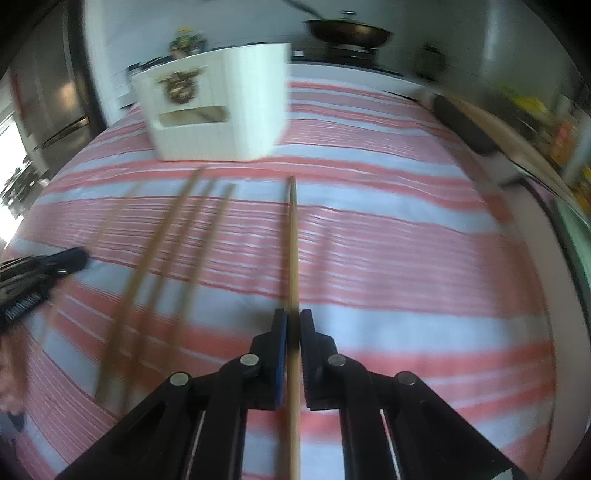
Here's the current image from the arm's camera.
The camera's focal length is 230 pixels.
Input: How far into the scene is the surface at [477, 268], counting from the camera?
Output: approximately 14.2 cm
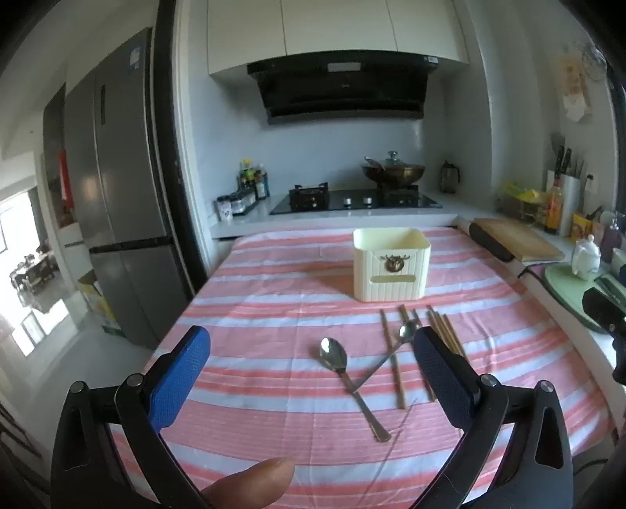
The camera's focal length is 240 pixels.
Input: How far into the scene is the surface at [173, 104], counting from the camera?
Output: approximately 67.0 cm
